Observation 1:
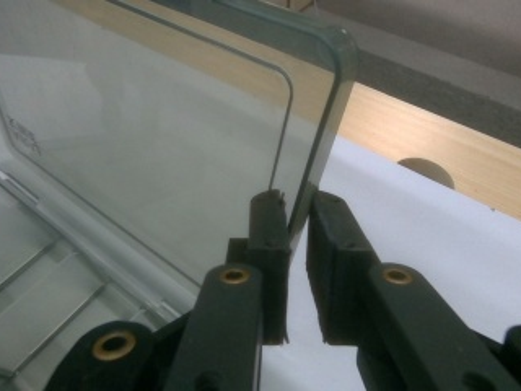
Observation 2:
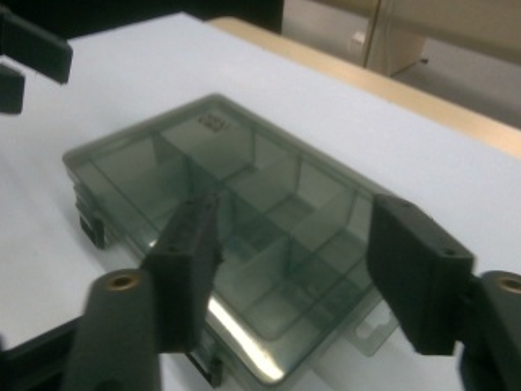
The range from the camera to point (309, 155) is 244 millimeters.
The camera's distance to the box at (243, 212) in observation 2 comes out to 218 millimeters.
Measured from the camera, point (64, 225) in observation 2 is 248 millimeters away.
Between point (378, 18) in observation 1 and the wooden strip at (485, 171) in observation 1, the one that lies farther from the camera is point (378, 18) in observation 1.
